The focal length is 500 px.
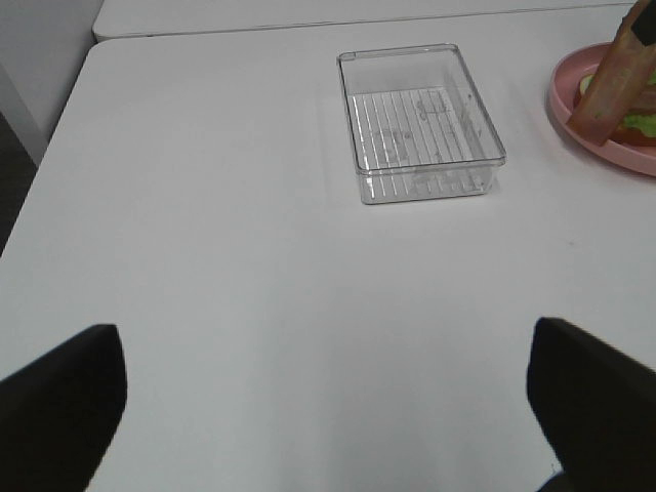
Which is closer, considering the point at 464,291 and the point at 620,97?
the point at 464,291

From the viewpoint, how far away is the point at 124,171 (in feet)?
1.702

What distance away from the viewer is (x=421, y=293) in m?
0.416

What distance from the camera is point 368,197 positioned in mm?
483

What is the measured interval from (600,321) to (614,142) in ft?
0.615

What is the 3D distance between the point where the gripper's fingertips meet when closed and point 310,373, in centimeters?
26.6

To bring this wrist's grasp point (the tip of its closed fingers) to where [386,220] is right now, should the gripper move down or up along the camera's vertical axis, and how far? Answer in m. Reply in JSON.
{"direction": "up", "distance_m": 0.034}

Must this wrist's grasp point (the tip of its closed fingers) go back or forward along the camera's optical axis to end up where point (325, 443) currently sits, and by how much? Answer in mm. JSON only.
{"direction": "forward", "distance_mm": 221}

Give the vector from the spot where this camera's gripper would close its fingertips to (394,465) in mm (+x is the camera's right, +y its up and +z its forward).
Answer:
(44, -126, 211)

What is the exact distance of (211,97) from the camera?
0.594m

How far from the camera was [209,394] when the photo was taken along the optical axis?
0.367 metres

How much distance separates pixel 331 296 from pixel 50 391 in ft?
1.091

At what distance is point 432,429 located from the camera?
346mm

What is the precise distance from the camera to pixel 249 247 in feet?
1.483

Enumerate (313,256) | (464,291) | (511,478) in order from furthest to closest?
(313,256)
(464,291)
(511,478)

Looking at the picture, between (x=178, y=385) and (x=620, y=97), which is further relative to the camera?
(x=620, y=97)

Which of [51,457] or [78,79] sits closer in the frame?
[51,457]

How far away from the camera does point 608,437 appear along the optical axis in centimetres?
9.2

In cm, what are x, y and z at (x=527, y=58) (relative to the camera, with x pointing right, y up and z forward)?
(24.7, 20.2, 62.7)

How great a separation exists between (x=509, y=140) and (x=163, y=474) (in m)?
0.438

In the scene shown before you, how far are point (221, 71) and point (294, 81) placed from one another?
9.4 centimetres

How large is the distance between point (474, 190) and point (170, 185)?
29.6cm

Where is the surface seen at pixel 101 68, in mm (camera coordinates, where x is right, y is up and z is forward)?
(-281, 195, 639)

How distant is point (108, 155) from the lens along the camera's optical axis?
1.757 feet

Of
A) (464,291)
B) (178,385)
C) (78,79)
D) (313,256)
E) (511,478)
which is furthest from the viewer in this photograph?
(78,79)

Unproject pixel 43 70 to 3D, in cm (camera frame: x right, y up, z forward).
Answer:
(-31.6, 17.2, 57.1)

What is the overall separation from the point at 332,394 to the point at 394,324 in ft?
0.242
